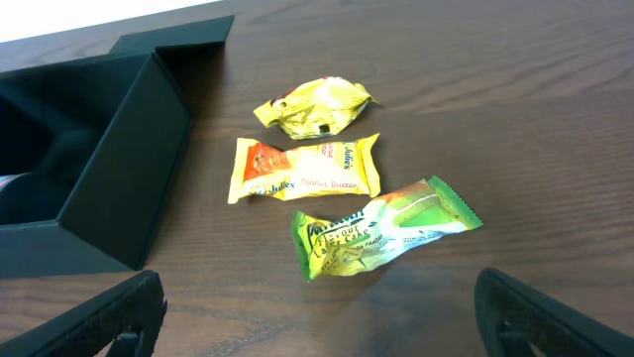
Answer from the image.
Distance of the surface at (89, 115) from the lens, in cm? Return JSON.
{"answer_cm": 35.5}
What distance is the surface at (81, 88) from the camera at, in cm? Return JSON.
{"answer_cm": 32.7}
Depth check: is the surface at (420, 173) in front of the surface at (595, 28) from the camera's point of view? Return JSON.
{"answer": true}
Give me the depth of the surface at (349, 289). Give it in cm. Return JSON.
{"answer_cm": 21.0}
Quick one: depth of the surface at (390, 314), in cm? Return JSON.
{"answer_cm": 19.6}
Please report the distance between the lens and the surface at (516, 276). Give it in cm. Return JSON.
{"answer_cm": 19.6}
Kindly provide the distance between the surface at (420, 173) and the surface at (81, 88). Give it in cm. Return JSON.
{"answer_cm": 34.3}
